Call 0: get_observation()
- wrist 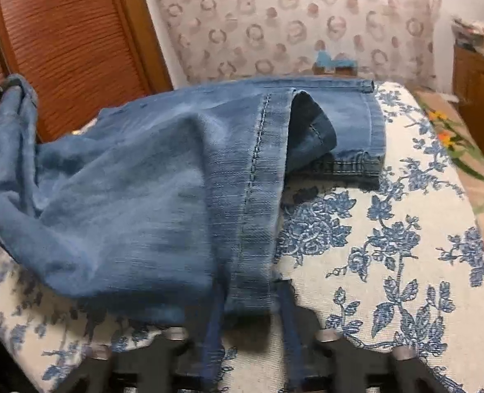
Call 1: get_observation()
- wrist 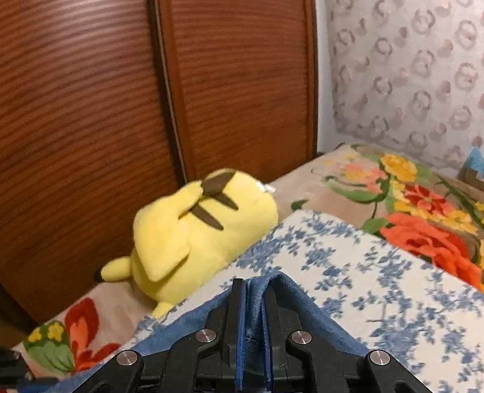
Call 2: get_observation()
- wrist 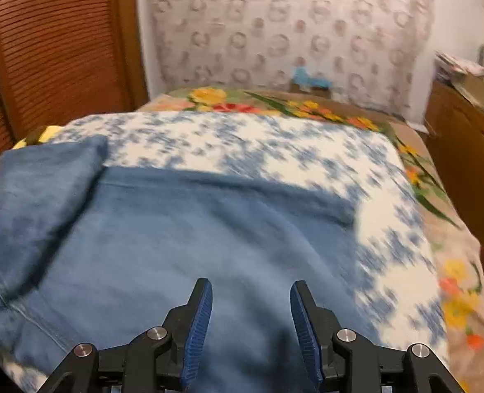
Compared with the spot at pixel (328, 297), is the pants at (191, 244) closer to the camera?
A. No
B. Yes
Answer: A
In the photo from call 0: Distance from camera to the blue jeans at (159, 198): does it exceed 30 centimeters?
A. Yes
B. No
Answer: B
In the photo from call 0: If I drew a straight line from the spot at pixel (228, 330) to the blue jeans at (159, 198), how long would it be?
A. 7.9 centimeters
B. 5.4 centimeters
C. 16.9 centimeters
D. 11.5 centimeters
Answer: A
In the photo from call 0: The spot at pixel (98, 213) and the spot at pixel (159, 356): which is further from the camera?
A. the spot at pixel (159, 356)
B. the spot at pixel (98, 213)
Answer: B
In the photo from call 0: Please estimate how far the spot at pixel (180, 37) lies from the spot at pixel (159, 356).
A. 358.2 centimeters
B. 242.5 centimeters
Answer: B
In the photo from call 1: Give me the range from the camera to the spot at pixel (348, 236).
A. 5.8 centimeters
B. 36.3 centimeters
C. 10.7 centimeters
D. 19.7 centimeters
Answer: B
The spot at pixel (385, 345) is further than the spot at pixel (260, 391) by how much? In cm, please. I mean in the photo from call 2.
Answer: 2.1 centimeters
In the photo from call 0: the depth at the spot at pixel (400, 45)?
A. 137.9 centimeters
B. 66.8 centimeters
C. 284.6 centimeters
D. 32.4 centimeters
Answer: A
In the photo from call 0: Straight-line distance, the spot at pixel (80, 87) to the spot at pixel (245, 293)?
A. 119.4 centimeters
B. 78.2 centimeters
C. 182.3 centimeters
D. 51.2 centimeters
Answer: A
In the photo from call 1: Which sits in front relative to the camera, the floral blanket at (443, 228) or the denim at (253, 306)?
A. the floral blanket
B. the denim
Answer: B
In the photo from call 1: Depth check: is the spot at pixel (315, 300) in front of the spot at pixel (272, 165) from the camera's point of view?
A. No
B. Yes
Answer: B
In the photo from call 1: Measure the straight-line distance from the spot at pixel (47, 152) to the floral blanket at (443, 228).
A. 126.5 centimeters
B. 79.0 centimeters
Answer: A
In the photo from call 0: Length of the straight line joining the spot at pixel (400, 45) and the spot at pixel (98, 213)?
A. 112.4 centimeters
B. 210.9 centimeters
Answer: B
